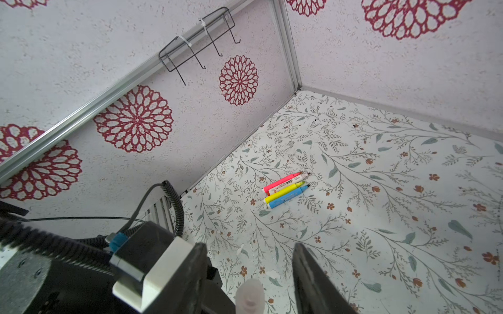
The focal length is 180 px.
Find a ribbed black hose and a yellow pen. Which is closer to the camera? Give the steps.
Ribbed black hose: at (56, 246), depth ~ 9.8 cm
Yellow pen: at (290, 188), depth ~ 47.8 cm
Comparison: 9.8 < 47.8
Closer to the camera: ribbed black hose
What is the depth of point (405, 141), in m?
0.438
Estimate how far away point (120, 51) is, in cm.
46.1
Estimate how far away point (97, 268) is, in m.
0.114
